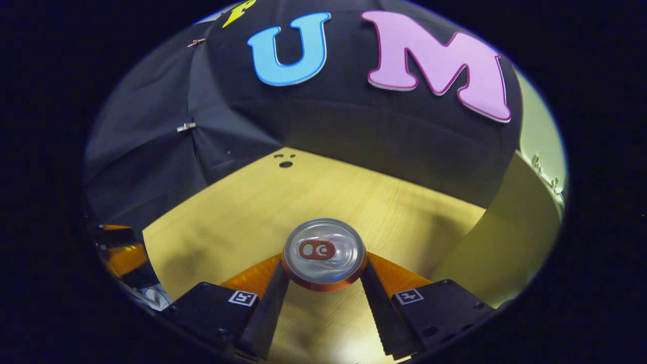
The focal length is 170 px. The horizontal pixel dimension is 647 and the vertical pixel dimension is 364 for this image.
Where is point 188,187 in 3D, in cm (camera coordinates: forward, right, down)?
(65.4, -73.3, 2.5)

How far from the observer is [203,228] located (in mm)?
316

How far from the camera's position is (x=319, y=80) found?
367 mm

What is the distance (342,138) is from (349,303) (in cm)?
50.8

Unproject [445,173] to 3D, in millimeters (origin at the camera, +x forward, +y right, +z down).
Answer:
(383, 362, -32)

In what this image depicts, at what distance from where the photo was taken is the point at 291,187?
49.8 cm

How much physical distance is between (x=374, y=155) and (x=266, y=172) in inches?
15.32

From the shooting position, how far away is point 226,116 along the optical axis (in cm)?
59.2

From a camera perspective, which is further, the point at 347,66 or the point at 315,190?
the point at 315,190

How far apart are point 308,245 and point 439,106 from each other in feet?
1.333

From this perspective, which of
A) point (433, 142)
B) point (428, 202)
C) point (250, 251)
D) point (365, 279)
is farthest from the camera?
point (428, 202)

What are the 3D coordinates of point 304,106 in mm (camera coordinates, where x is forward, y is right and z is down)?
(468, -61, -275)

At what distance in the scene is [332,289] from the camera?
0.090 metres

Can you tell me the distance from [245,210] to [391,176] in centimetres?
48.0

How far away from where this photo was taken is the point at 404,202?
42.4cm

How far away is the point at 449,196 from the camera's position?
1.396ft

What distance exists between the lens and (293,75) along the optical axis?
1.187 feet

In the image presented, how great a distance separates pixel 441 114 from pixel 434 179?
23.9 cm

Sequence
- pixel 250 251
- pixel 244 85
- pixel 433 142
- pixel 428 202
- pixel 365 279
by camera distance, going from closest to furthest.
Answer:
pixel 365 279
pixel 250 251
pixel 433 142
pixel 428 202
pixel 244 85

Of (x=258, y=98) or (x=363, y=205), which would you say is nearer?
(x=363, y=205)

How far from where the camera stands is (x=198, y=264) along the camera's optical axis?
232 millimetres

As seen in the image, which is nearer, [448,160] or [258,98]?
[448,160]

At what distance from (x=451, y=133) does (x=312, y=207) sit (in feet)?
1.396
